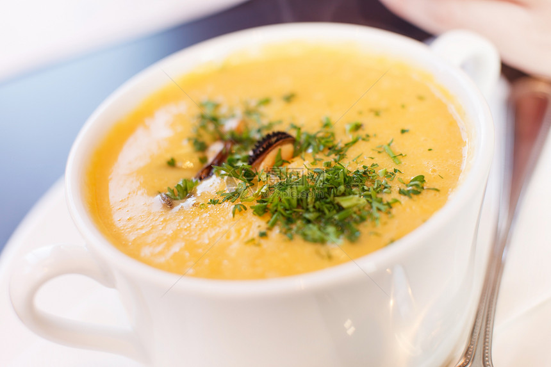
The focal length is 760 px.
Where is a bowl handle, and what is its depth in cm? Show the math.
Location: (63, 326)
Endpoints: (24, 259), (144, 360)
Size in pixels = √((144 - 24)² + (360 - 259)²) = 157 px
Physical size ≈ 3.8 cm
Distance = focal length × physical size / size in pixels = 760 × 3.8 / 157 = 18.4 cm
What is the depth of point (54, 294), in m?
0.235
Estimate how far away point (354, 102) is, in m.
0.239
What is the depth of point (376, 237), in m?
0.180
